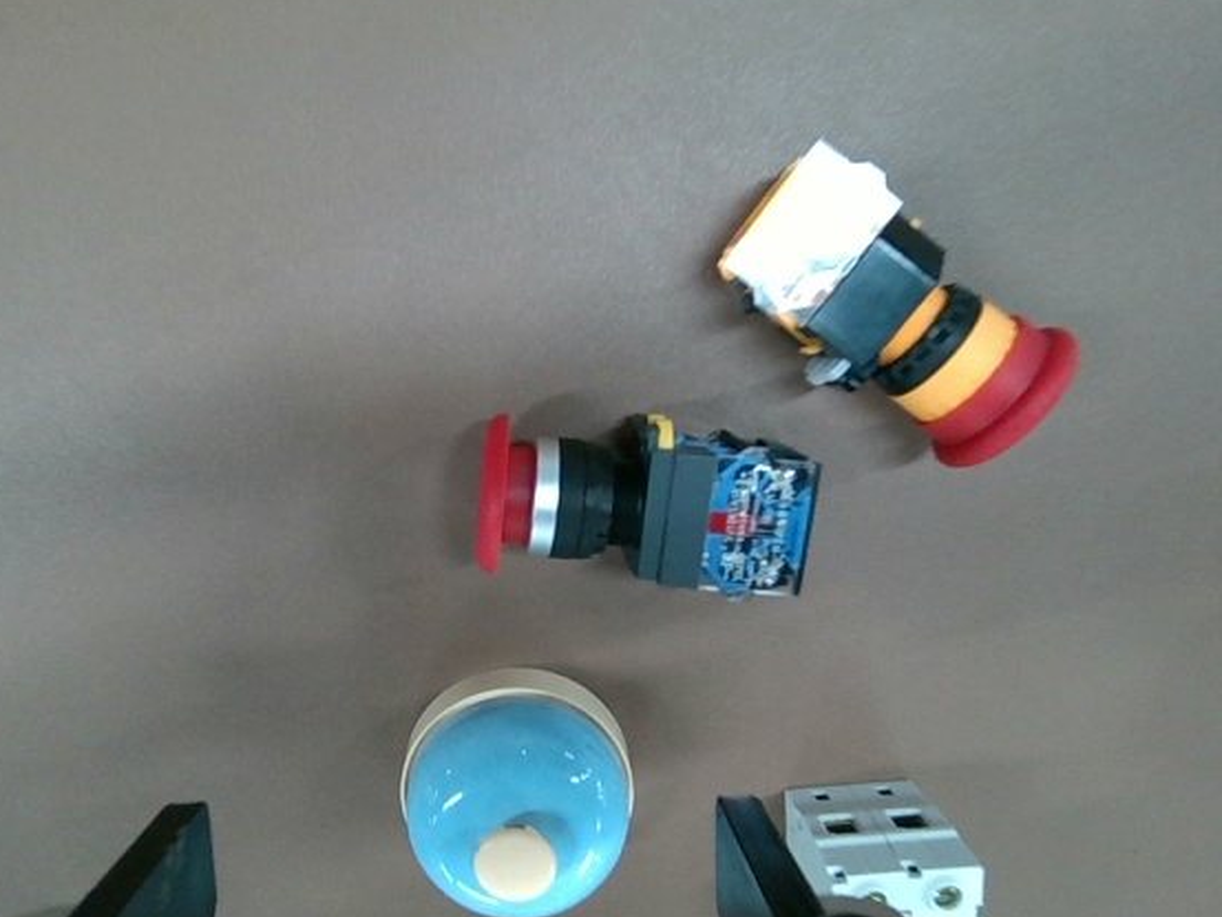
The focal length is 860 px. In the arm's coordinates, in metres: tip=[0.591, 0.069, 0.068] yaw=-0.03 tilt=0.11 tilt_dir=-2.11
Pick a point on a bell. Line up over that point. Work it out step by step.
Bell: at (518, 796)
Going straight down, the gripper lands at: (491, 665)
Offset right in the image ≈ 0.009 m
Offset up in the image ≈ -0.021 m
Image right, in the arm's axes = (cos(yaw), sin(yaw)) = (cos(-0.03), sin(-0.03)) = (1.000, -0.030)
Image up, in the arm's axes = (-sin(yaw), cos(yaw)) = (0.030, 1.000)
Move = offset right × image right + offset up × image up = 0.009 × (1.000, -0.030) + (-0.021) × (0.030, 1.000) = (0.008, -0.021) m
Goal = tip + move = (0.591, 0.069) + (0.008, -0.021) = (0.599, 0.048) m
Length of the move = √(0.008² + (-0.021)²) = 0.022 m
Lined up already (within 0.02 m)? 0.022 ≥ 0.02, so no
